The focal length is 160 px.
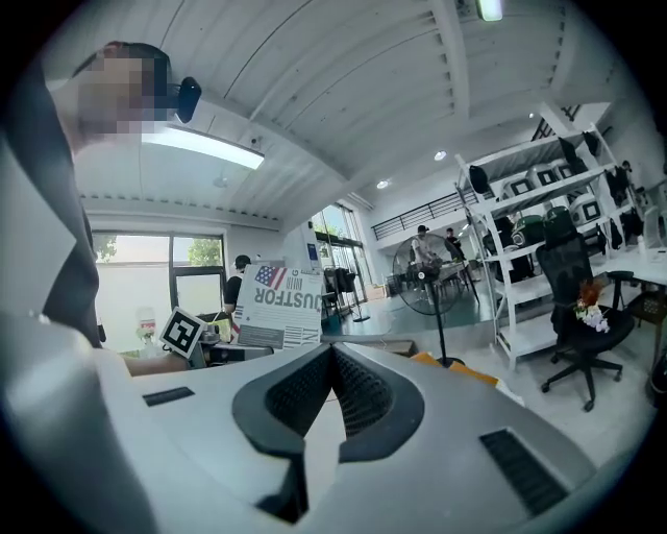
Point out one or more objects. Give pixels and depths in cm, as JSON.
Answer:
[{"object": "book", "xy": [279, 304], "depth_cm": 29.5}]

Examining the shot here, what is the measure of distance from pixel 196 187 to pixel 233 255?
1317 millimetres

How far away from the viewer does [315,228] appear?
491.1 centimetres

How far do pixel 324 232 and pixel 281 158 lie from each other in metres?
3.502

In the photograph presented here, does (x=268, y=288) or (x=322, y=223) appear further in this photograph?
(x=322, y=223)

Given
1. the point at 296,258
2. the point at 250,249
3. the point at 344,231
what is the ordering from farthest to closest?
the point at 344,231, the point at 296,258, the point at 250,249

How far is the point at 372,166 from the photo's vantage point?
2023 millimetres

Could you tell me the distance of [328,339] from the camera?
2.792m

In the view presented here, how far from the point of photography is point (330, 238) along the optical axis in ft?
17.619

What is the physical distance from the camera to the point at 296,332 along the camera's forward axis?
280mm

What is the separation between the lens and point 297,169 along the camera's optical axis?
6.823 feet

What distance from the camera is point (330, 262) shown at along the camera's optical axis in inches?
200.96

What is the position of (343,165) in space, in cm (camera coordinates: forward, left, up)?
(219.4, -18.4, 156.0)

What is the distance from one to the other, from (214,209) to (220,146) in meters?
1.704

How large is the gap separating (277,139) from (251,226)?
197.8 centimetres

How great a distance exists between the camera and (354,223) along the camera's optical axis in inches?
254.11

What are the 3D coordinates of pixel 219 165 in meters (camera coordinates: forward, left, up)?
(1.547, 1.428, 1.280)

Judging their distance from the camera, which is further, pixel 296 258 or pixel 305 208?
pixel 296 258
